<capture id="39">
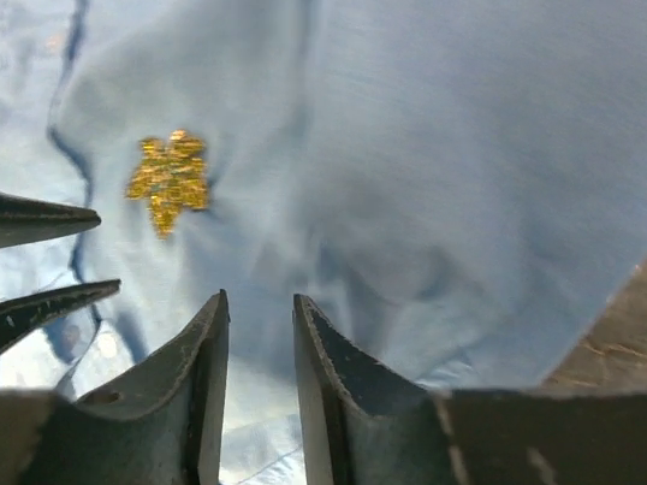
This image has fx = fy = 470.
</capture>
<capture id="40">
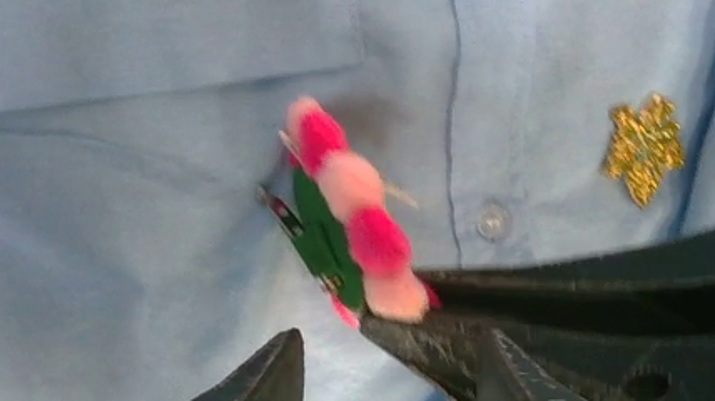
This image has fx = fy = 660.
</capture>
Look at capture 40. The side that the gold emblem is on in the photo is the right.
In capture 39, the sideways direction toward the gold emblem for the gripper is left.
